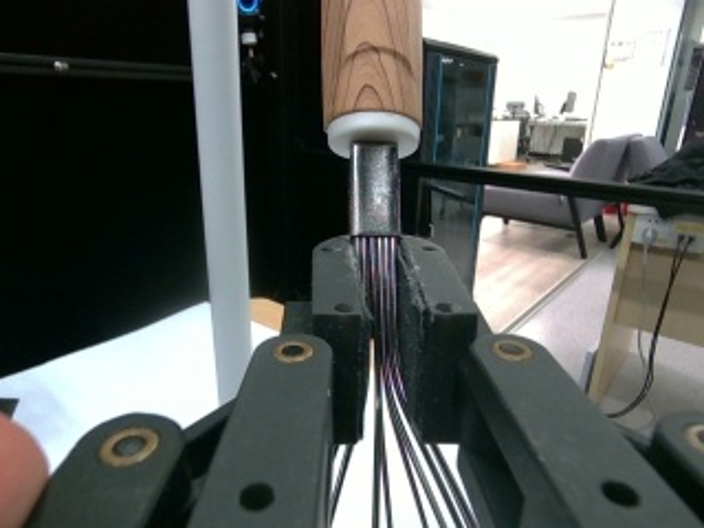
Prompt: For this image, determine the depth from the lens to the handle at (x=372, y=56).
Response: about 117 mm

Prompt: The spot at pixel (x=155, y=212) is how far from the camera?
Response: about 1388 mm

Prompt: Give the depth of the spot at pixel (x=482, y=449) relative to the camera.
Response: about 74 mm

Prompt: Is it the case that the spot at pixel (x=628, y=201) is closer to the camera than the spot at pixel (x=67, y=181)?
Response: yes

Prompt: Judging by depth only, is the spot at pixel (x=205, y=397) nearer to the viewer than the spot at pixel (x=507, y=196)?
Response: yes

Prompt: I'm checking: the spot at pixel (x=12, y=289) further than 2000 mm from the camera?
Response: no

